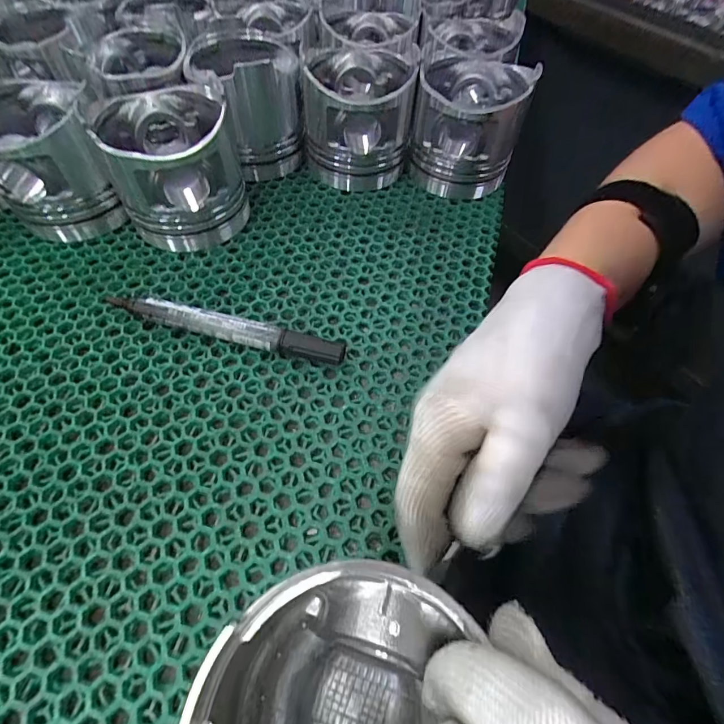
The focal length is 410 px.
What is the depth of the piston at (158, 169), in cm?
30.1
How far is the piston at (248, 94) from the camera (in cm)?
35.5
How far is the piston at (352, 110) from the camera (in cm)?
35.5
